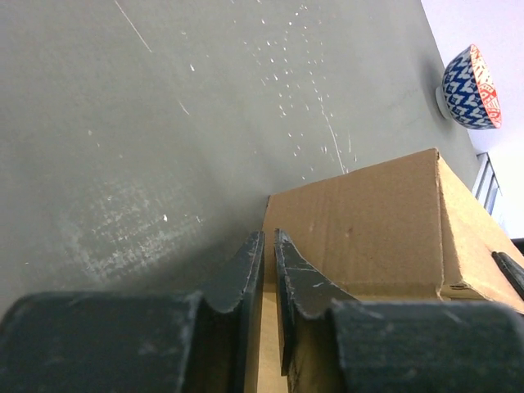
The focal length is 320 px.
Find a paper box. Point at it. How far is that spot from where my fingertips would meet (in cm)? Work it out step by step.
Where the fingertips would meet: at (268, 238), depth ~ 14.9 cm
Paper box: at (394, 229), depth ~ 11.2 cm
Ahead = object depth - fingertip depth = 11.2 - 14.9 = -3.7 cm
Right of the fingertips ~ 4.4 cm
Down from the fingertips ~ -0.8 cm
Distance = sqrt(ahead**2 + right**2 + down**2) = sqrt((-3.7)**2 + 4.4**2 + (-0.8)**2) = 5.8 cm
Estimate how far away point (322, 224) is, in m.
0.137
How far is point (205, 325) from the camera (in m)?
0.042
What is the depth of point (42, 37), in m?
0.116
